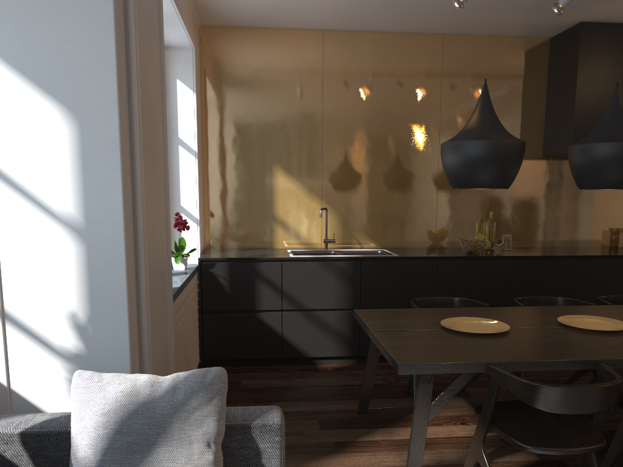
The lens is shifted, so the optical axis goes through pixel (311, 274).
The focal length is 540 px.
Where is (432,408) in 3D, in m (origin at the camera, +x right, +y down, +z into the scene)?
(0.53, 0.59, 2.35)

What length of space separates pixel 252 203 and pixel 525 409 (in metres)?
3.06

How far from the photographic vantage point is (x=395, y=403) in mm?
3589

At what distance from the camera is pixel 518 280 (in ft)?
14.5

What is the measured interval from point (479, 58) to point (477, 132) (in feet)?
8.67

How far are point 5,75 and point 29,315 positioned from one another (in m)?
0.86

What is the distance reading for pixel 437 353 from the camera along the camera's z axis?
2.40 m

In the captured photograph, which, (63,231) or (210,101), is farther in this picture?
(210,101)

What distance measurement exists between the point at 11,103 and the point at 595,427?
262 cm

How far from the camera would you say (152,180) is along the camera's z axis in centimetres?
251

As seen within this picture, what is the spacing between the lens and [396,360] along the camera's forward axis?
2.30 metres

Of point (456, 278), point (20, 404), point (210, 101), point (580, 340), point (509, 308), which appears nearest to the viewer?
point (20, 404)

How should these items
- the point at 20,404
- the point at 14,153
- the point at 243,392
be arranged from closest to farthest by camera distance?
the point at 14,153
the point at 20,404
the point at 243,392

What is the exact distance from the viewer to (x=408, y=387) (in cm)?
366

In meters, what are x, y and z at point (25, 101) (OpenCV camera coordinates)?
(-1.01, -0.61, 1.89)

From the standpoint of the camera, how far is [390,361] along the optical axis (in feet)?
7.81

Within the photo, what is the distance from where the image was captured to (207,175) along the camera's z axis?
475cm

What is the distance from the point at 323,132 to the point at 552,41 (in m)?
2.21

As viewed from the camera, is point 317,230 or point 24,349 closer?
point 24,349

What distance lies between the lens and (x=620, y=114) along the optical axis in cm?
271

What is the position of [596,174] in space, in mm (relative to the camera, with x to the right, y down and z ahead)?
(1428, -500, 2696)

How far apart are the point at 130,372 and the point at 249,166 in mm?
3015

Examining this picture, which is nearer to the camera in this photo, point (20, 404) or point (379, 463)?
point (20, 404)
